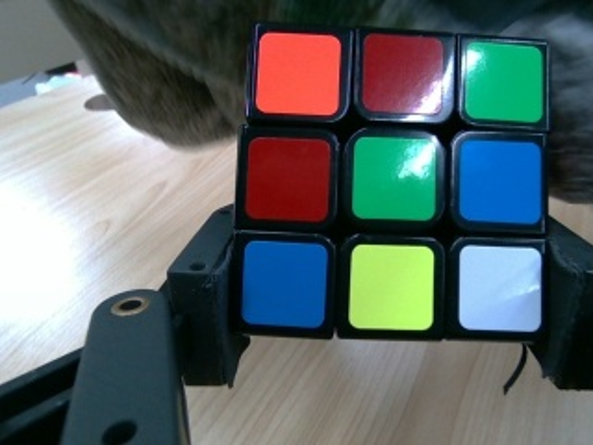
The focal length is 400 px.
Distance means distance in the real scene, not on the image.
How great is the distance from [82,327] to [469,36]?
21.0 centimetres

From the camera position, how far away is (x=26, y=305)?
22.2cm

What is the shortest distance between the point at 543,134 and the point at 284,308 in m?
0.06

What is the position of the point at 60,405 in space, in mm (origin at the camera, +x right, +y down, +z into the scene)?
(-36, 28, 65)

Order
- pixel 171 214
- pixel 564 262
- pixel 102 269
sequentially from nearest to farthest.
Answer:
pixel 564 262 < pixel 102 269 < pixel 171 214

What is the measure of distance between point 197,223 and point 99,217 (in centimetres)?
6.7

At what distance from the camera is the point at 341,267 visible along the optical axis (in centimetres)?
7.9

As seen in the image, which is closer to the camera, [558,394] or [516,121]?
[516,121]

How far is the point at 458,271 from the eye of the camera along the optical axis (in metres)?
0.08

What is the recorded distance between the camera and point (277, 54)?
3.18 inches

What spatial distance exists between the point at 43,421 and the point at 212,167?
10.31 inches

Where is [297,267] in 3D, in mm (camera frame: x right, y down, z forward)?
(0, 9, 79)

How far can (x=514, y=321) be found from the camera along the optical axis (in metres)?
0.07

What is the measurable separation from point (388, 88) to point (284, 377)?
0.14m

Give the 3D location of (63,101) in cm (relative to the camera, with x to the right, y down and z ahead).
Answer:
(-23.5, -12.4, 43.0)

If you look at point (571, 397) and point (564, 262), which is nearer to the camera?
point (564, 262)

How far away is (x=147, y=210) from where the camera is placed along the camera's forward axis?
278 mm

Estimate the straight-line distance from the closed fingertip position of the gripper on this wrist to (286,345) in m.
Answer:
0.10

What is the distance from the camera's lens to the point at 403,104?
0.08 meters

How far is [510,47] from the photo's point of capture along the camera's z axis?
3.06 inches

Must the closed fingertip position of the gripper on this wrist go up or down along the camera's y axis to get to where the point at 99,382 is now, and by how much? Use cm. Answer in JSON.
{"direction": "down", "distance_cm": 2.0}

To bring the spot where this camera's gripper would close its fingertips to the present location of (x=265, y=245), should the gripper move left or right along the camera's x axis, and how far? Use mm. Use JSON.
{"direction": "left", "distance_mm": 26}

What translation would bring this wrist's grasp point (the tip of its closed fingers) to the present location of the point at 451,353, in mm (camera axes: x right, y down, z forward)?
(51, 58, 69)

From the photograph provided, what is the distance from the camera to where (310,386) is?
0.17 m

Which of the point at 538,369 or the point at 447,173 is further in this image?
the point at 538,369

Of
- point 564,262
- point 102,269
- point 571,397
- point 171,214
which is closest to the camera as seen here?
point 564,262
